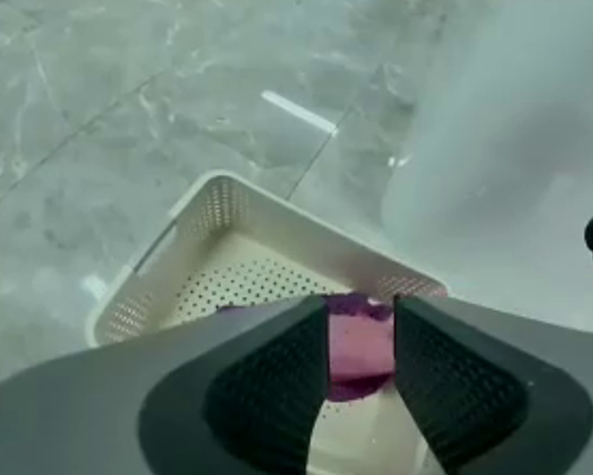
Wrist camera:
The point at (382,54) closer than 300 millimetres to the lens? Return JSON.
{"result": false}

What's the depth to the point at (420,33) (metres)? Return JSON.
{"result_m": 0.990}

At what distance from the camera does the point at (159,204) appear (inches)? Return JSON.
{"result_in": 22.2}

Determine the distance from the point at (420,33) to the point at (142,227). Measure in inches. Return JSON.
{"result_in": 44.4}

